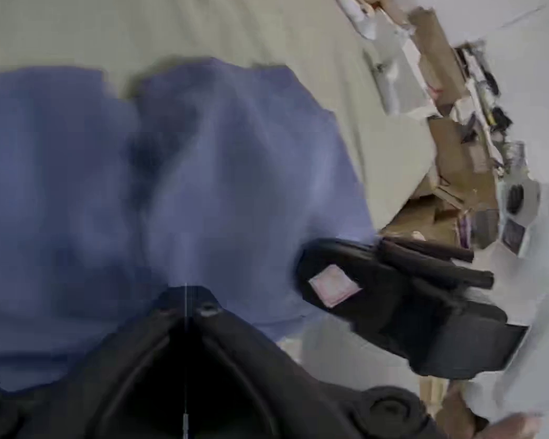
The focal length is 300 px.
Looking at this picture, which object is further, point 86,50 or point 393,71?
point 393,71

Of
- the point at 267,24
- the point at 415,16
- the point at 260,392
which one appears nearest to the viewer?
the point at 260,392

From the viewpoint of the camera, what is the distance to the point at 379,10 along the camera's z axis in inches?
24.54

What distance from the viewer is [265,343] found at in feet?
0.265

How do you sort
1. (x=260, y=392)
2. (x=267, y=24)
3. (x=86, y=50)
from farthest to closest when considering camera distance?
(x=267, y=24) > (x=86, y=50) > (x=260, y=392)

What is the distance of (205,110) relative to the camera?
143 mm

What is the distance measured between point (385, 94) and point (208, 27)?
436 millimetres

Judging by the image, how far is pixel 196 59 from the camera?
17.5cm

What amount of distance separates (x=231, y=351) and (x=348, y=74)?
424 millimetres

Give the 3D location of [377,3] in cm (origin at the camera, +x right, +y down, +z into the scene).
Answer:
(45.1, -76.1, 89.9)

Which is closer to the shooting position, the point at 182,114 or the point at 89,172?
the point at 89,172

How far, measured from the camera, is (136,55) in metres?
0.139

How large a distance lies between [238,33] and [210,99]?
0.381ft

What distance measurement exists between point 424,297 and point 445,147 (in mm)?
1330

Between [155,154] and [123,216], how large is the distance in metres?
0.035

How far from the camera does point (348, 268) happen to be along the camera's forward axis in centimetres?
14.0

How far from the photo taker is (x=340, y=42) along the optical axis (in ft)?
1.386

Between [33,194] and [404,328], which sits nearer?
[33,194]

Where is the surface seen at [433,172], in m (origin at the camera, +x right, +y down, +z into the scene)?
(0.643, -0.154, 1.102)

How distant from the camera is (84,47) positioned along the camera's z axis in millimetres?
113

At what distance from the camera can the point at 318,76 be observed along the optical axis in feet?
1.040

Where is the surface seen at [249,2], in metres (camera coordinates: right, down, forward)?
(-0.012, -0.213, 0.243)

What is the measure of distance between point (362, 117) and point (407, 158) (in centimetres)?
21.1
